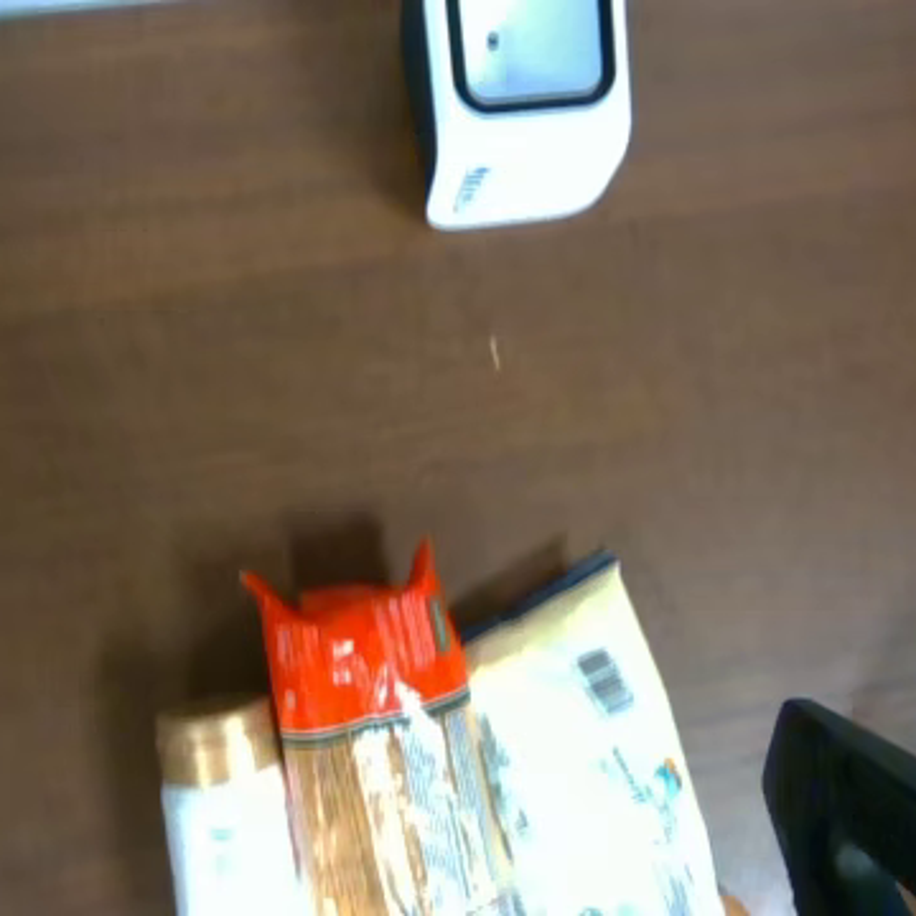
> If a spotlight sweeping sideways lit the white Pantene pouch first and then the red-topped packet at x=400, y=851, which way was it moving, left or right?
left
> If a person looks straight into the lens, is the red-topped packet at x=400, y=851 on their right side relative to the white Pantene pouch?
yes
